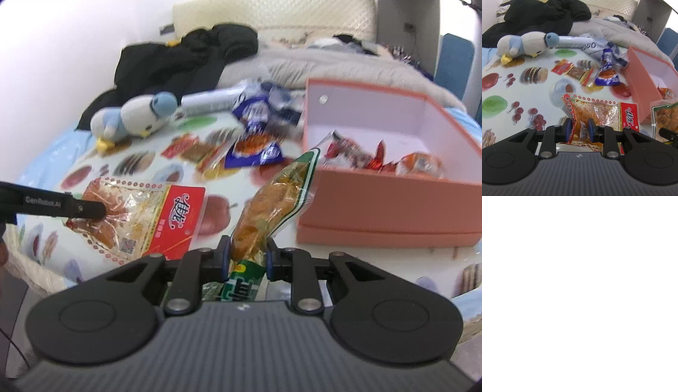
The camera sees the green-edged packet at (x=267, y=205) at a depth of 12.9 cm.
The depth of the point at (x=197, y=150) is 46.9 cm.
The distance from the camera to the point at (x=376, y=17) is 125.0 cm.
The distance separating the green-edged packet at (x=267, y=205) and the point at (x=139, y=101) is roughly 51.4 cm.
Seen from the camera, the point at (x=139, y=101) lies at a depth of 49.4 cm.
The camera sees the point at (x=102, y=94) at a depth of 76.2 cm.
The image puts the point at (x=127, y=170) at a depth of 44.9 cm.
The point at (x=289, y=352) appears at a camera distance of 3.9 cm.
